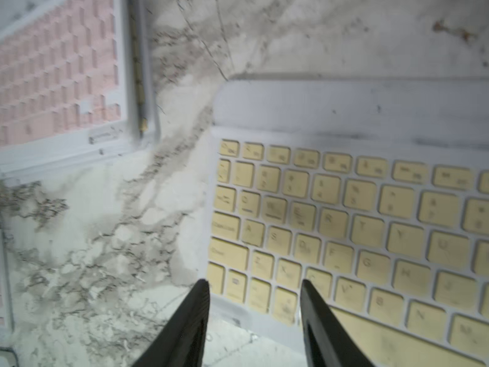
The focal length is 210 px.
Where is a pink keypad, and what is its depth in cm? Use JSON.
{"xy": [50, 68], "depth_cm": 17.3}
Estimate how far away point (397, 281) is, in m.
0.108
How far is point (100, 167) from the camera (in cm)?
19.3
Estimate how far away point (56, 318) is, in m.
0.223
